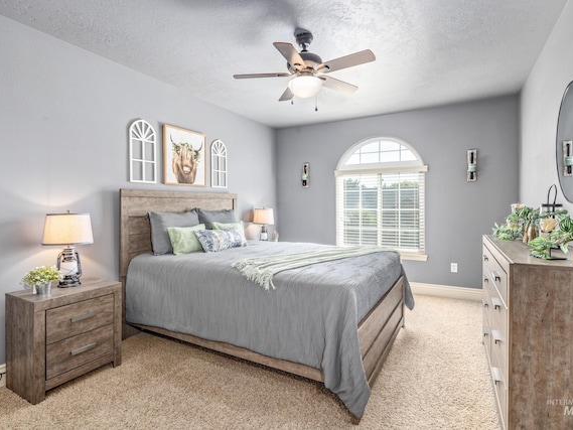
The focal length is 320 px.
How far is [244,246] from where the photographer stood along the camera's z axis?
3.70 meters

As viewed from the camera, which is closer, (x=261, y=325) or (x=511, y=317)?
(x=511, y=317)

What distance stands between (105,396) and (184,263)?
3.50ft

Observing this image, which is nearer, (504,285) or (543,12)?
(504,285)

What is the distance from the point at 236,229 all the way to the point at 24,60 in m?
2.41

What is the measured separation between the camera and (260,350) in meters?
2.26

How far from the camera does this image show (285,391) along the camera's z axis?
2207 mm

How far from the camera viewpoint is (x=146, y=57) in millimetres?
2986

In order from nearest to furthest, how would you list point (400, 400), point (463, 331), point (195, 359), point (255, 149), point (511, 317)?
point (511, 317), point (400, 400), point (195, 359), point (463, 331), point (255, 149)

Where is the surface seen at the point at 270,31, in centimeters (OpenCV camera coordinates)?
(-13, -145, 252)

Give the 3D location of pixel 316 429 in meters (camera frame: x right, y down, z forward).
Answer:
(0.17, 1.23, 1.83)

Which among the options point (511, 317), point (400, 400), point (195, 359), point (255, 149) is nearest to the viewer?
point (511, 317)

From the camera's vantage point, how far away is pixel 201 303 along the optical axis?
2.56 m

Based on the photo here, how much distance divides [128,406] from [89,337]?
2.12 ft

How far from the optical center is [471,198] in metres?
4.28

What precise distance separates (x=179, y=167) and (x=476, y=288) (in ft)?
13.6

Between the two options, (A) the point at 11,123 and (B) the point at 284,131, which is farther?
(B) the point at 284,131

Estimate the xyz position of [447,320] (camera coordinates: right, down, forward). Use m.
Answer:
(1.78, 1.17, 3.52)

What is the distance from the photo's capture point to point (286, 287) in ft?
7.11

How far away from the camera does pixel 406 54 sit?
2.92 meters

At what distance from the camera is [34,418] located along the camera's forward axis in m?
1.94

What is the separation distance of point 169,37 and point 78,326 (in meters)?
2.36

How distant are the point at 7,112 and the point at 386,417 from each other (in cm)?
337
